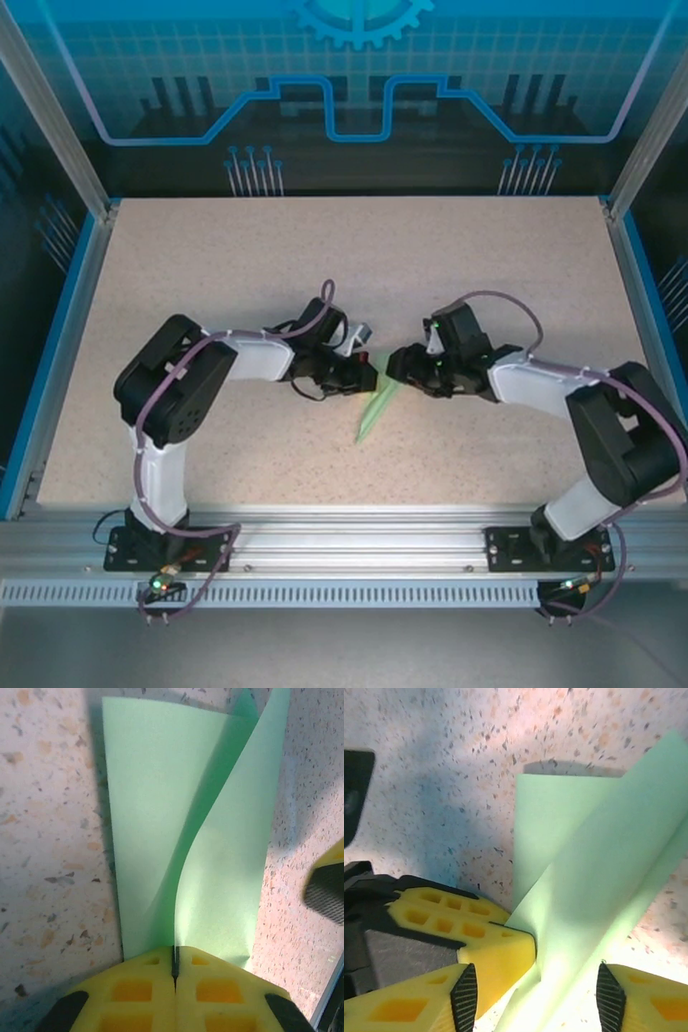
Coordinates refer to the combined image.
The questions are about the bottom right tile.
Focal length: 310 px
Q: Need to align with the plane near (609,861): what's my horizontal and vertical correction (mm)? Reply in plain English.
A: Shift it 26 millimeters to the right and 25 millimeters up.
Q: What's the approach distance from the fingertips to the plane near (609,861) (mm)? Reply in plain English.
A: 29 millimeters from the fingertips.
